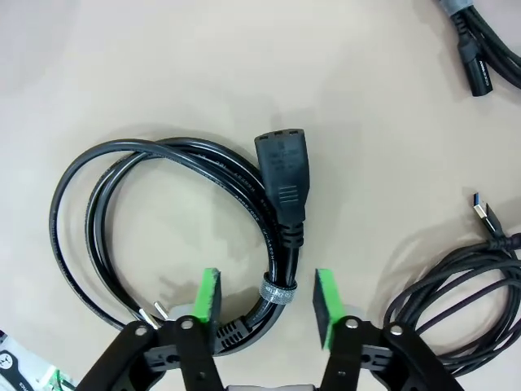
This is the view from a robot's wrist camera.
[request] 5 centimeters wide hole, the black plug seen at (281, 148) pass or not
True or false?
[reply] True
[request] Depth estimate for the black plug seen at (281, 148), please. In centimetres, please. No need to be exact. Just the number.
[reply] 13
